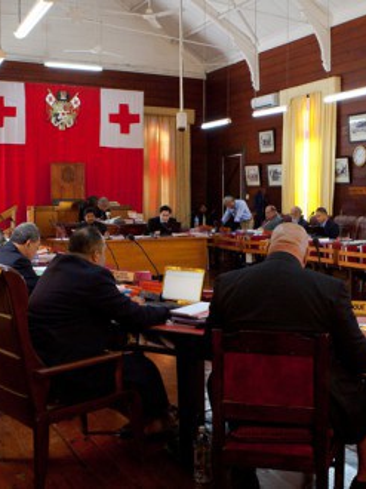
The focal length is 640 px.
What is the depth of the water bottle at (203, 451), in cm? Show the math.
Opposite edges: (202, 424), (202, 485)
Actual span ≈ 26.6 cm
Span in pixels = 485 - 424 = 61 px
Depth = focal length * actual span / span in pixels = 640 * 26.6 / 61 = 279.1 cm
